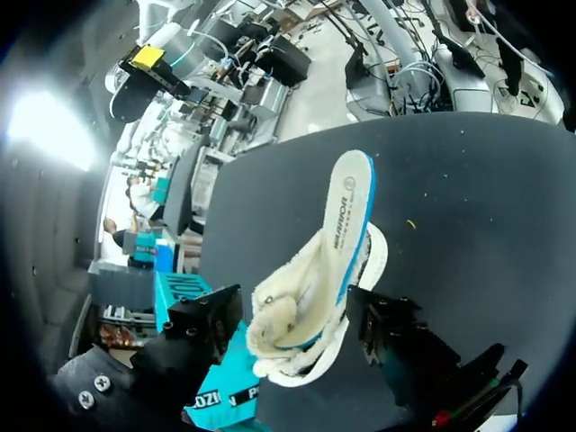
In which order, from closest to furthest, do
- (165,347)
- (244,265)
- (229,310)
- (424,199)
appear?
(165,347) → (229,310) → (424,199) → (244,265)

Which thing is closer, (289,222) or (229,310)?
(229,310)

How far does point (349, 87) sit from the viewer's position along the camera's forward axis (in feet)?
2.597

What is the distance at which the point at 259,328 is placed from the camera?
169mm

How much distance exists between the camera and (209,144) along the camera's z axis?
1.122m

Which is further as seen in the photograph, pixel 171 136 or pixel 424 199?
pixel 171 136

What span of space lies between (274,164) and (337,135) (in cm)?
15.6

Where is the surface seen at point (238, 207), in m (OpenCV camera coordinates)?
(-0.139, -0.036, 0.457)

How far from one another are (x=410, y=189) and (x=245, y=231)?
0.334 m

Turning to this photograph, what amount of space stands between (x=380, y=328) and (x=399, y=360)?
0.019 metres

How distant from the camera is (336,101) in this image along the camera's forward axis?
1.295 meters

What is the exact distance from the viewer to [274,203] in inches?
14.09

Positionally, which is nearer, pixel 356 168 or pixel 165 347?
pixel 165 347

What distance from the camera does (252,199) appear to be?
415mm

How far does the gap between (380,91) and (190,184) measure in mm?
1202

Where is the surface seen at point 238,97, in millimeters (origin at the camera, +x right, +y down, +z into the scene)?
(-629, -1391, 1731)

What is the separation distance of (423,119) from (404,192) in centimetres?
11.0

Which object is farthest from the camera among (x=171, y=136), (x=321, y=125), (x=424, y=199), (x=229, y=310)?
(x=171, y=136)

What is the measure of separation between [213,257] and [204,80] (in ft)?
6.349

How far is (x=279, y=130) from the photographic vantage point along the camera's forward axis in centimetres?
173.0

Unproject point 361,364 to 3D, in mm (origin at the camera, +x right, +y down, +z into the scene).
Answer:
(85, 181, 180)

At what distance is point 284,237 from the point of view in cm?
31.9

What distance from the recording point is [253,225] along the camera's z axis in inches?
15.47
